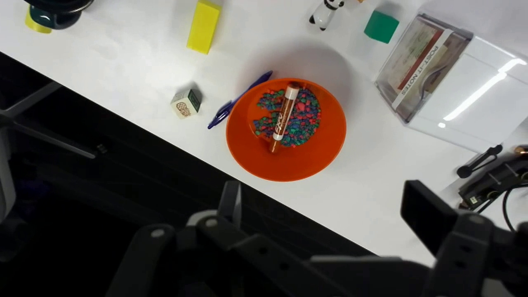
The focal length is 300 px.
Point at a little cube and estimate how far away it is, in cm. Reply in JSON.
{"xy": [186, 104], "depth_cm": 44.9}
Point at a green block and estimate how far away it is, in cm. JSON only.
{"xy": [382, 26], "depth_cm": 39.2}
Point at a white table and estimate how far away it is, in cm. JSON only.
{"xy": [379, 177], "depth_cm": 57.6}
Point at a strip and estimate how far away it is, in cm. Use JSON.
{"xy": [423, 65], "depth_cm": 35.1}
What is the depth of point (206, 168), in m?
1.456
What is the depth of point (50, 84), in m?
1.166
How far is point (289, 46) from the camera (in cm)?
43.2
